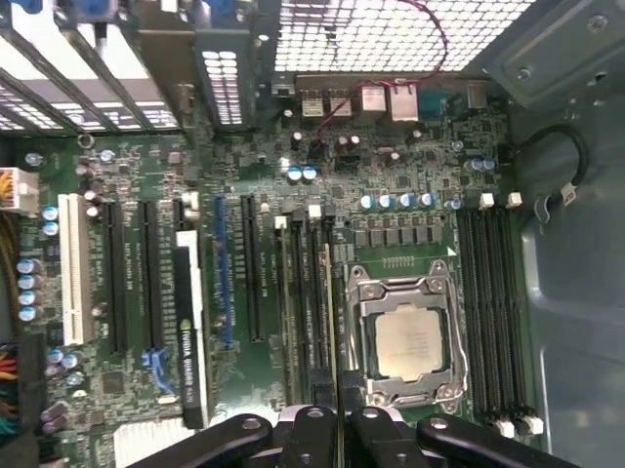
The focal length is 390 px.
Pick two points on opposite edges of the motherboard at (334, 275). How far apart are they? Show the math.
Physical size ≈ 31.4 cm
Opposite edges: (22, 305), (518, 259)
Size in pixels = sqrt((518 - 22)^2 + (305 - 259)^2) = 498 px
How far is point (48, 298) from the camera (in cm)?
22.4
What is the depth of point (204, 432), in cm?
10.1
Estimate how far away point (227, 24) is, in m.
0.139
